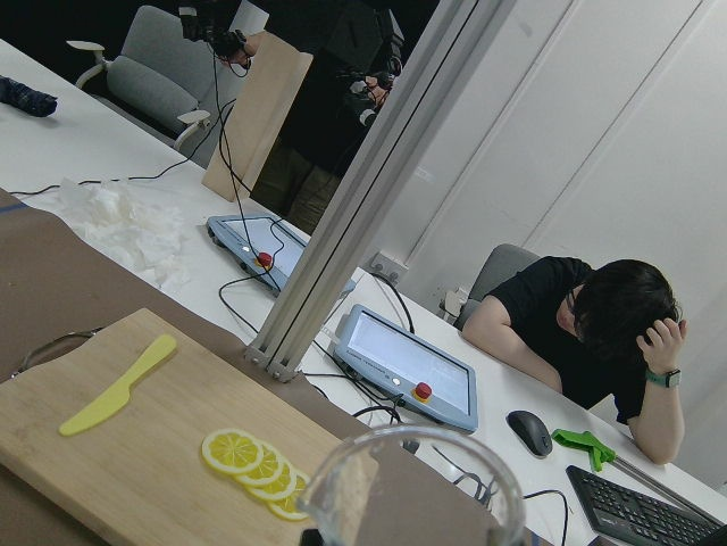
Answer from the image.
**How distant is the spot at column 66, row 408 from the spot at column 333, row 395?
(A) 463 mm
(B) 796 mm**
(A)

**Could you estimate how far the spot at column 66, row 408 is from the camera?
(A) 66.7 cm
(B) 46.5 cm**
(B)

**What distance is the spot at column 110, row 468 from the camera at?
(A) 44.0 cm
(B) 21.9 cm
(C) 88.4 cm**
(A)

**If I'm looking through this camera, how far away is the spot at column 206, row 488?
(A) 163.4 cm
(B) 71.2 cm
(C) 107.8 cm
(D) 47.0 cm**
(D)

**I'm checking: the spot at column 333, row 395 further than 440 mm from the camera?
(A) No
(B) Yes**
(B)

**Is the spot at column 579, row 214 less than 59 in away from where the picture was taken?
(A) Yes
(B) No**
(B)

